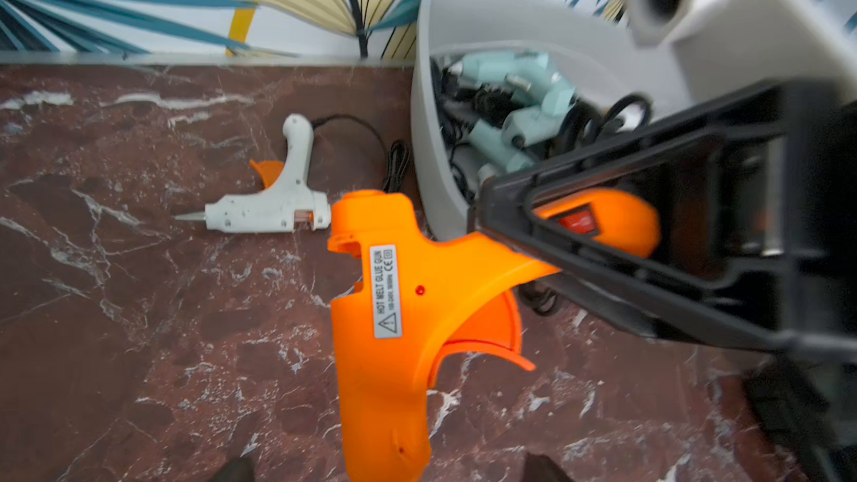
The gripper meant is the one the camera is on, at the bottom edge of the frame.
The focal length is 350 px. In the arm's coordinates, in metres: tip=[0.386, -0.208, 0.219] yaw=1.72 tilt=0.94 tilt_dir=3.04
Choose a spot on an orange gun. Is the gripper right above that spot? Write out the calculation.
Orange gun: at (431, 304)
Spot straight below the gripper: (370, 466)
Gap right in the picture ≈ 0.015 m
Gap up in the picture ≈ 0.045 m
Picture right, in the arm's axes = (cos(yaw), sin(yaw)) = (cos(1.72), sin(1.72)) = (-0.149, 0.989)
Picture up, in the arm's axes = (-sin(yaw), cos(yaw)) = (-0.989, -0.149)
Move = gap right × picture right + gap up × picture up = 0.015 × (-0.149, 0.989) + 0.045 × (-0.989, -0.149) = (-0.047, 0.008) m
New position = tip + move = (0.386, -0.208) + (-0.047, 0.008) = (0.339, -0.200) m
Distance to move = √((-0.047)² + 0.008²) = 0.048 m
Lined up (within 0.02 m)? 0.048 ≥ 0.02, so no
